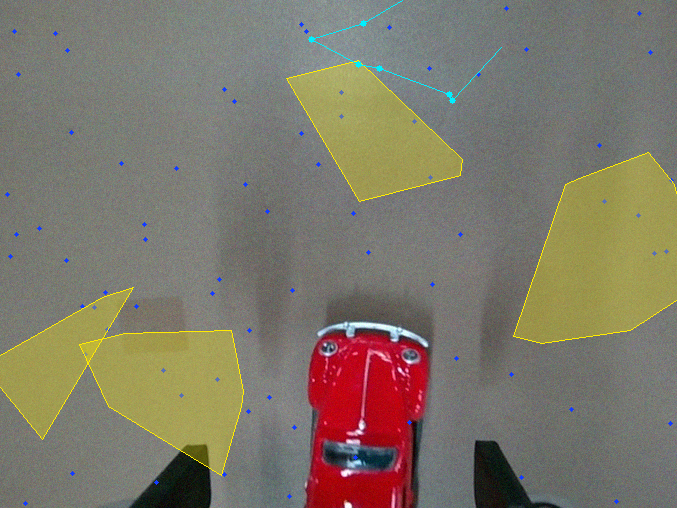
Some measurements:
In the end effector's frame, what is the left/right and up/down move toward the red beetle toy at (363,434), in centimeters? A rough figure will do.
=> right 1, up 1
